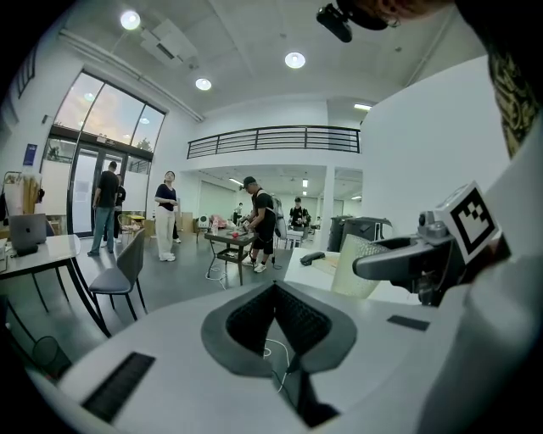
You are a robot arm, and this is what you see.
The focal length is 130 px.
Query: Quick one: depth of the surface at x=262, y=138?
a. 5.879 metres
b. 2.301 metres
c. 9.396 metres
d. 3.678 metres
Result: d
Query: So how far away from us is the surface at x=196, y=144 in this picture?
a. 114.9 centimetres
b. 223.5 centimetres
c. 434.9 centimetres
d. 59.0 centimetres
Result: c
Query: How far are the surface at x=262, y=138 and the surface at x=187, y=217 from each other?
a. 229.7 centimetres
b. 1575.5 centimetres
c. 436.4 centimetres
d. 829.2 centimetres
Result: c
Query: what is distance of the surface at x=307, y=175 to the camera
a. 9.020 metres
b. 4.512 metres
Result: b
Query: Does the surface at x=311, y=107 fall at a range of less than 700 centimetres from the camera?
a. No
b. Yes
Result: b
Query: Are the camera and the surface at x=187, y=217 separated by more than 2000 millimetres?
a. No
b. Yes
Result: b
